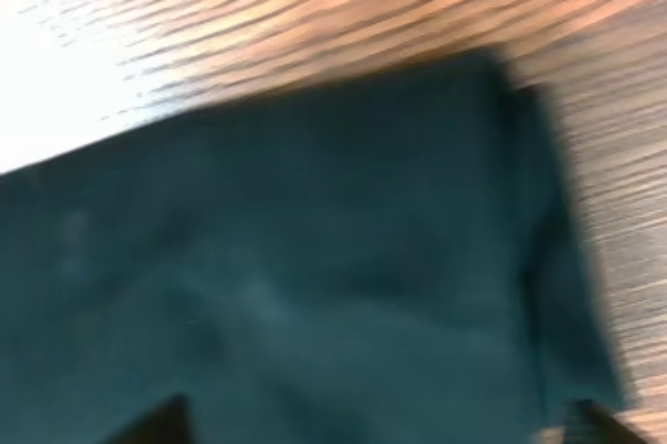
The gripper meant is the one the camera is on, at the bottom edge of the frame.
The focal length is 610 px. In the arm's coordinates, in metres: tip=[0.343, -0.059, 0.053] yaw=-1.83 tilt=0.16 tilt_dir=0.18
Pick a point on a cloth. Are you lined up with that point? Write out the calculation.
Cloth: at (295, 257)
Going straight down, the gripper lands at: (409, 268)
Gap right in the picture ≈ -0.029 m
Gap up in the picture ≈ 0.002 m
Picture right, in the arm's axes = (cos(yaw), sin(yaw)) = (cos(-1.83), sin(-1.83)) = (-0.256, -0.967)
Picture up, in the arm's axes = (-sin(yaw), cos(yaw)) = (0.967, -0.256)
Move = gap right × picture right + gap up × picture up = -0.029 × (-0.256, -0.967) + 0.002 × (0.967, -0.256) = (0.009, 0.028) m
Target = tip + move = (0.343, -0.059) + (0.009, 0.028) = (0.352, -0.031) m
Length of the move = √(0.009² + 0.028²) = 0.029 m
Lined up (within 0.02 m)? 0.029 ≥ 0.02, so no
